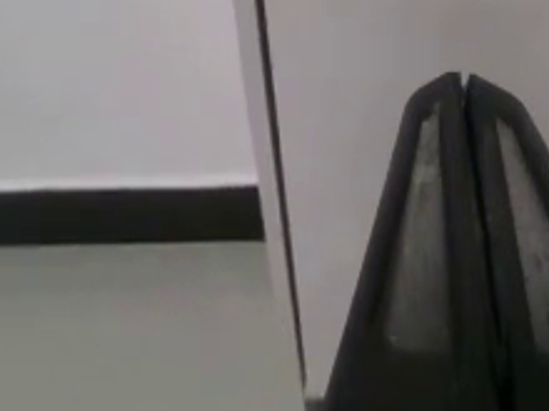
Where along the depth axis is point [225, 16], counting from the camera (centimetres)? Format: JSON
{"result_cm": 63.3}
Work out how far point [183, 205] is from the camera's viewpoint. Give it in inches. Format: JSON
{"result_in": 30.3}
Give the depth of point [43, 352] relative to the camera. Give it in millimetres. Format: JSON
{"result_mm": 742}
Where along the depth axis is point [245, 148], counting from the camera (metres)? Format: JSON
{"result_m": 0.727}
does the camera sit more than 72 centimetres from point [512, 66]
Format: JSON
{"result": false}
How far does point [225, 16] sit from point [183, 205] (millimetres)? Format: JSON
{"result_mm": 203}
